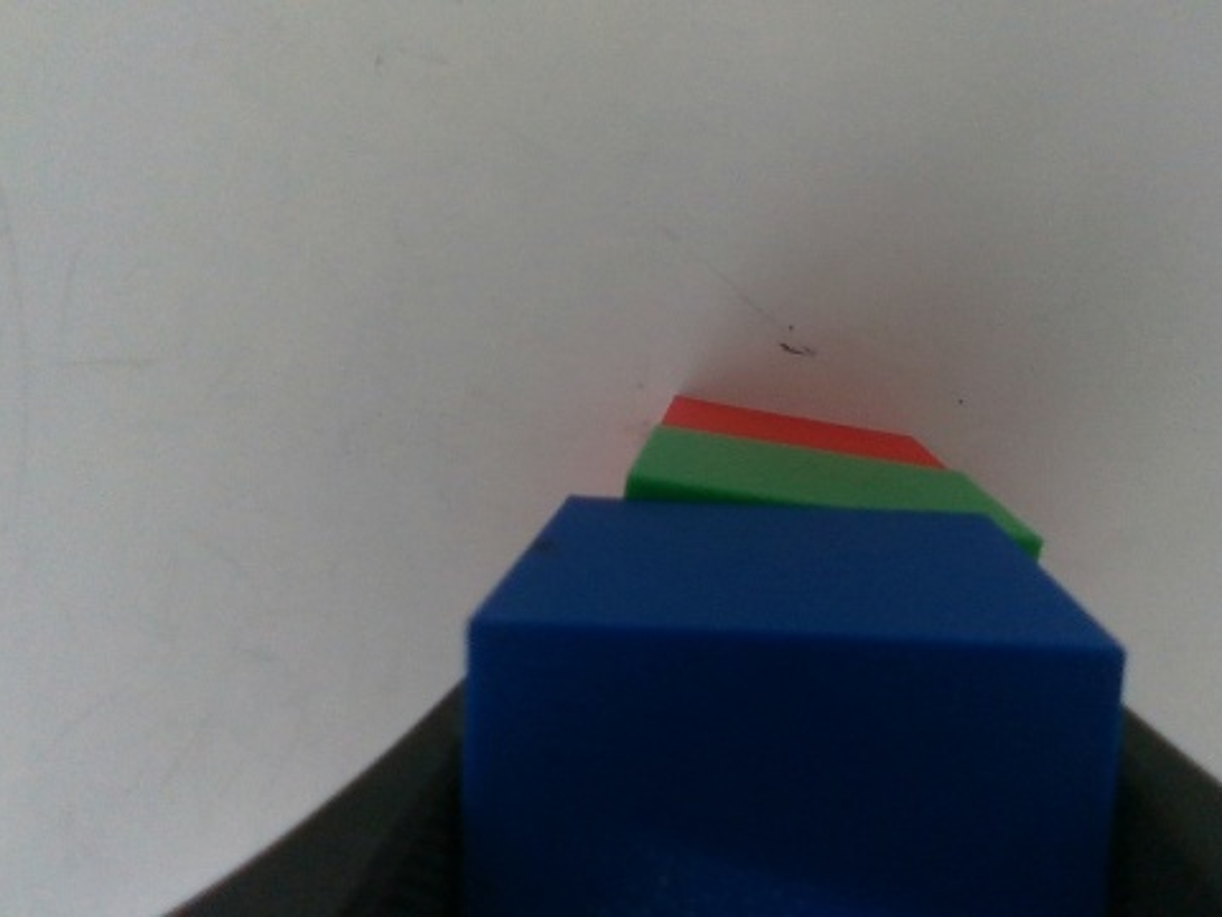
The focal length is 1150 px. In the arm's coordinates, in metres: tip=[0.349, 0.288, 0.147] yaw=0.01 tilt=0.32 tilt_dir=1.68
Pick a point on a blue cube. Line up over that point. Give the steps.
Blue cube: pixel (798, 689)
Where the gripper would land: (761, 775)
Error right in the image ≈ 0.002 m
Error up in the image ≈ 0.016 m
Image right, in the arm's axes = (cos(yaw), sin(yaw)) = (cos(0.01), sin(0.01)) = (1.000, 0.010)
Image up, in the arm's axes = (-sin(yaw), cos(yaw)) = (-0.010, 1.000)
Move = error right × image right + error up × image up = 0.002 × (1.000, 0.010) + 0.016 × (-0.010, 1.000) = (0.002, 0.016) m
Target = tip + move = (0.349, 0.288) + (0.002, 0.016) = (0.351, 0.304) m
Distance to move = √(0.002² + 0.016²) = 0.016 m
Lined up already (within 0.02 m)? 0.016 < 0.02, so yes
